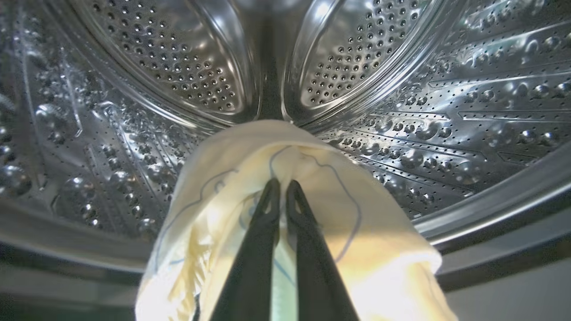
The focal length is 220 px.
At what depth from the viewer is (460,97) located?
8.82 inches

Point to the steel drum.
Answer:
(178, 58)

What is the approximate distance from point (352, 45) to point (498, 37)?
0.15m

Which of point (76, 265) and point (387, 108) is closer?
point (76, 265)

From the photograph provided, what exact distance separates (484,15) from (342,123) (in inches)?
7.43

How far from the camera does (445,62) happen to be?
23.9 centimetres

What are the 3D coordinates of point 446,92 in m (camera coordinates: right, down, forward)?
(0.180, -0.071, 0.235)

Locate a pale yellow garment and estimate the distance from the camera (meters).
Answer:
[321,178], 0.105 meters

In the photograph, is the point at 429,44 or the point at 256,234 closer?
the point at 256,234

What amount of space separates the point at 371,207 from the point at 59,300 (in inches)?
6.45

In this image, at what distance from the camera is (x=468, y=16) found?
21.7 centimetres

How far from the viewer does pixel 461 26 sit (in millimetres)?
224

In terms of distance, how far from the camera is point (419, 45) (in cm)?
25.8

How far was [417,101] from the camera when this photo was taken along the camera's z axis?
258mm

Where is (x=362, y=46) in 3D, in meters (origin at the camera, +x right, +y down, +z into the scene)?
(0.102, -0.144, 0.280)

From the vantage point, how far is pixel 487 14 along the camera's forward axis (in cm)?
20.2

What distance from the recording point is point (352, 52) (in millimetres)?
286

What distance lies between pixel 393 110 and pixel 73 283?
33.0 centimetres
